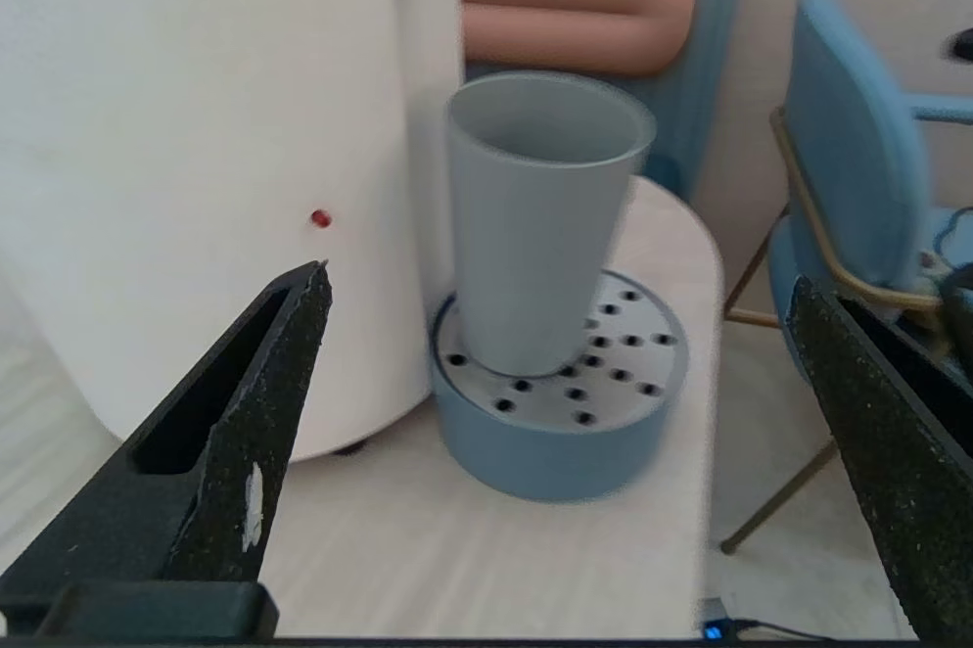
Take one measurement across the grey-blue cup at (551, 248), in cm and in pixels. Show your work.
Actual span ≈ 13.1 cm
Edge pixels: (551, 72), (551, 373)
Span in the image = 373 - 72 = 301 px
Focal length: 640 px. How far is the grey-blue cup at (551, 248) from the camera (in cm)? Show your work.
Depth = focal length × actual span / span in the image = 640 × 13.1 / 301 = 27.9 cm
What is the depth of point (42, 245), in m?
0.230
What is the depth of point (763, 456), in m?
1.183
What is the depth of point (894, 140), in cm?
69.8
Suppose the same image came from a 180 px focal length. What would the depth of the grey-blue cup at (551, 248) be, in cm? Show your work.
Depth = focal length × actual span / span in the image = 180 × 13.1 / 301 = 7.8 cm
